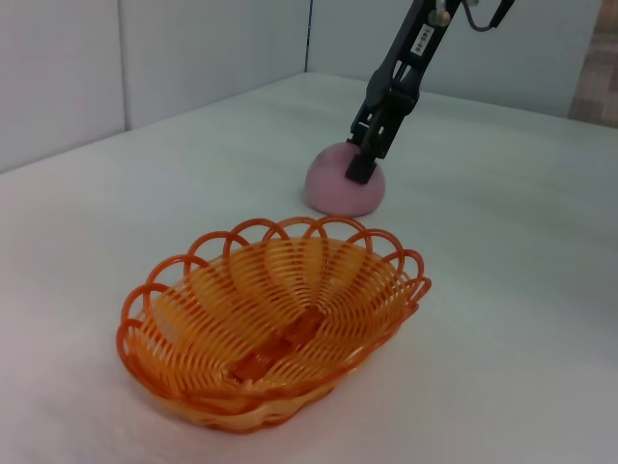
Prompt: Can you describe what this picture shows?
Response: An orange woven basket sits on a pale surface in front of a rounded pink object, with a black robotic arm reaching down to the pink object and light walls behind.

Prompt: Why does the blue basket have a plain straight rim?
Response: The basket is actually orange, and its rim is made of open loops.

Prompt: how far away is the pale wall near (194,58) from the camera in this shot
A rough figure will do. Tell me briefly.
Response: About 606 mm.

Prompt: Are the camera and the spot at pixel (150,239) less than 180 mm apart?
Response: no

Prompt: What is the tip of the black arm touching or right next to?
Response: A rounded pink object

